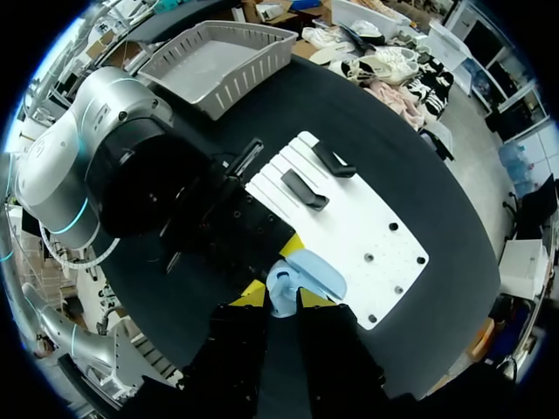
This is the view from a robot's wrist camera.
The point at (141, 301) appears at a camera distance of 268 mm.
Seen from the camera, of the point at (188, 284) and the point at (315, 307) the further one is the point at (188, 284).
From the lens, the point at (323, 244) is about 249 mm away.
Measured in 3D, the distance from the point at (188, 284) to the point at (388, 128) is 440 mm.
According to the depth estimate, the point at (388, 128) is 264 mm from the camera.
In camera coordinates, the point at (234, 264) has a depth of 130 mm.
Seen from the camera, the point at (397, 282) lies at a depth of 236 mm.
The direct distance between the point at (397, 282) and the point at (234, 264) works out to 248 mm.
